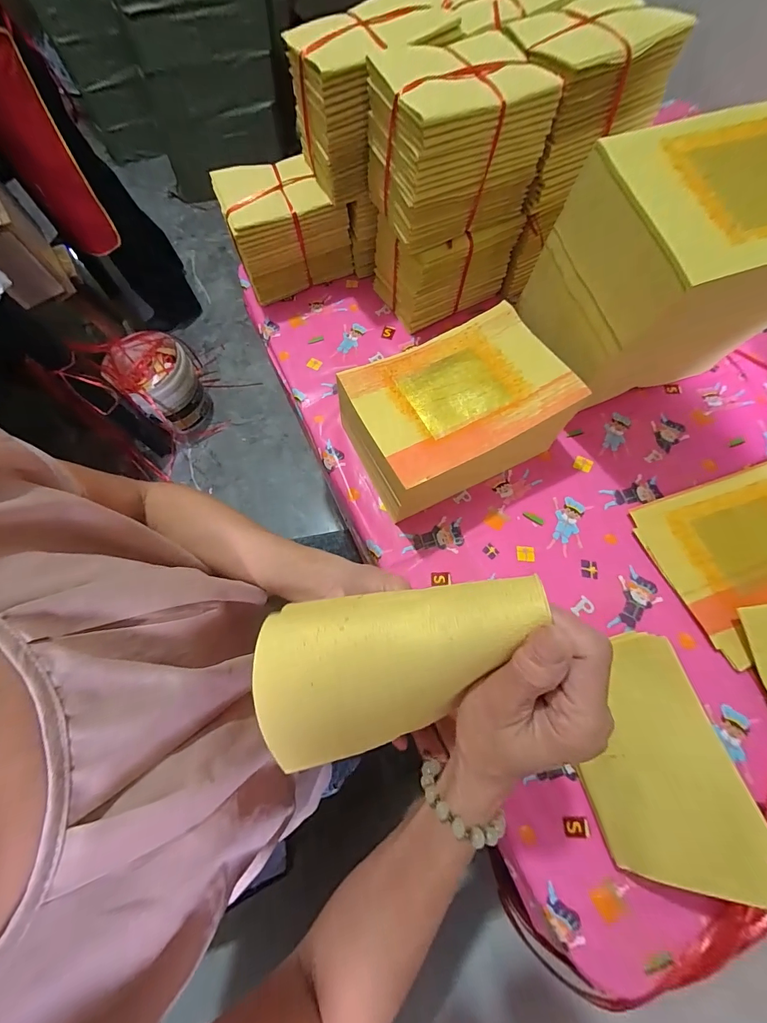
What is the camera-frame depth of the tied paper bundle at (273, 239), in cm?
59.2
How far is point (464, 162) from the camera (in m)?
0.38
